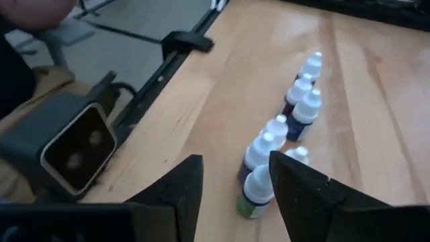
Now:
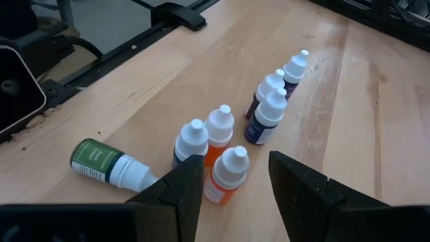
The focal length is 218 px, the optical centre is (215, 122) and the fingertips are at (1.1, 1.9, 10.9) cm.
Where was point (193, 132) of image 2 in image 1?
[266, 142]
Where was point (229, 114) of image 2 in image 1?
[284, 122]
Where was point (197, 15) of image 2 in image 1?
[204, 37]
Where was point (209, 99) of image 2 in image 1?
[244, 111]
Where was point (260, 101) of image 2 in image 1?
[294, 103]
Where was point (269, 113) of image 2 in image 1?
[309, 112]
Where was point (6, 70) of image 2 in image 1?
[89, 125]
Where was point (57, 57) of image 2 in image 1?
[112, 103]
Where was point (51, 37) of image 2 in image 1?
[108, 87]
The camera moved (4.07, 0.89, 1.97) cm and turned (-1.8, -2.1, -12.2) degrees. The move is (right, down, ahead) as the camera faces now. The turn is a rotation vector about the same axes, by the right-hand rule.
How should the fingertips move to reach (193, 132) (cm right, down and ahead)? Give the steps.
Same point in image 1: (266, 142)
Lens distortion: small
Corrected for the turn = (266, 142) rotated by (1.8, 2.1, 12.2) degrees = (270, 147)
Shift in x = 270 − 193 = 77 px
Pixels from centre = 270 − 215 = 55 px
Depth = (focal length × move right − pixels from centre × move ahead) ÷ shift = (218 × 4.07 − 55 × 1.97) ÷ 77 = (887.26 − 108.35) ÷ 77 = 778.91 ÷ 77 = 10.1 cm
Right of the camera = (x − centre x) × depth ÷ focal length = (193 − 215) × 10.1 ÷ 218 = -1.0 cm
Down from the camera = (y − centre y) × depth ÷ focal length = (132 − 122) × 10.1 ÷ 218 = 0.5 cm
Offset = (right, down, depth) − fingertips = (-1.0, 0.5, 10.1) − (1.1, 1.9, 10.9) = (-2.1, -1.4, -0.8) cm
If I closed now, would that point be between the fingertips? maybe
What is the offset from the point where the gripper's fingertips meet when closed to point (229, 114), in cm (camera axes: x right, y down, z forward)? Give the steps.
Same point in image 1: (284, 122)
Lens distortion: small
Corrected for the turn = (284, 122) rotated by (1.8, 2.1, 12.2) degrees = (292, 131)
Shift in x = 292 − 229 = 63 px
Pixels from centre = 292 − 215 = 77 px
Depth = (focal length × move right − pixels from centre × move ahead) ÷ shift = (218 × 4.07 − 77 × 1.97) ÷ 63 = (887.26 − 151.69) ÷ 63 = 735.57 ÷ 63 = 11.7 cm
Right of the camera = (x − centre x) × depth ÷ focal length = (229 − 215) × 11.7 ÷ 218 = 0.8 cm
Down from the camera = (y − centre y) × depth ÷ focal length = (114 − 122) × 11.7 ÷ 218 = -0.4 cm
Offset = (right, down, depth) − fingertips = (0.8, -0.4, 11.7) − (1.1, 1.9, 10.9) = (-0.3, -2.3, 0.8) cm
If I closed now, would that point be between the fingertips? no
